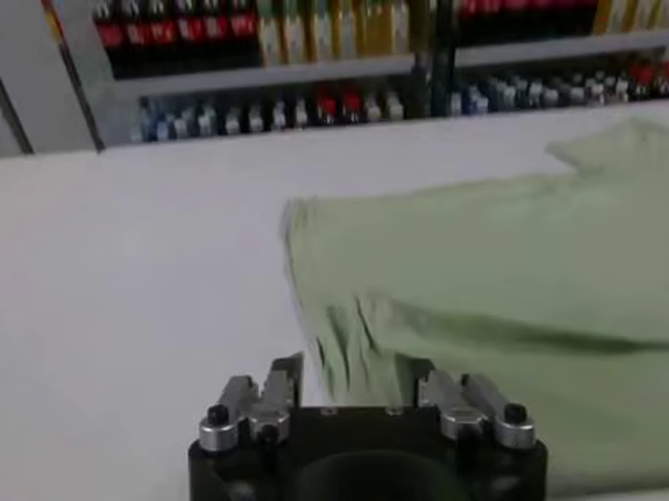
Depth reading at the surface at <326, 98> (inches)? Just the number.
55.1

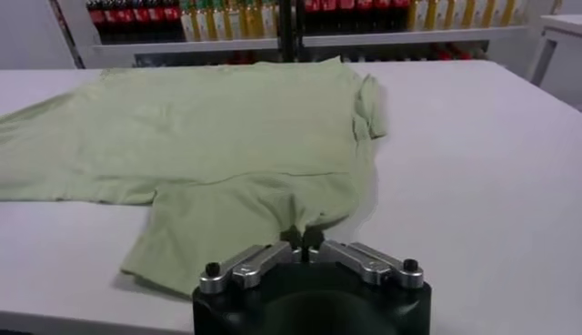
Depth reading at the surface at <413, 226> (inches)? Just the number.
9.5

